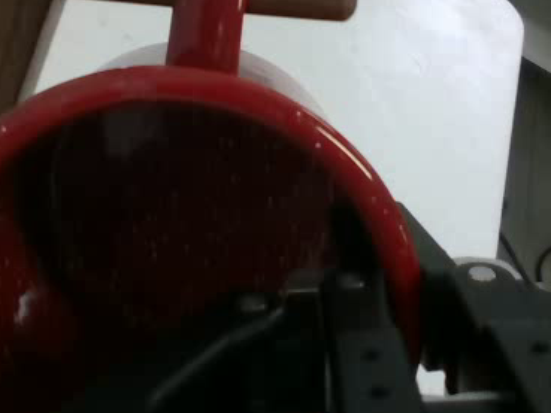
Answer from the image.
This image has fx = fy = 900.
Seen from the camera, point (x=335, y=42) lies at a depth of 60 centimetres.
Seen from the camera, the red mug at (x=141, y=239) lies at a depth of 22 centimetres.
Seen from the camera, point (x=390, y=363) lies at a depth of 12 centimetres.
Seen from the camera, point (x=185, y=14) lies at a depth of 17 centimetres.
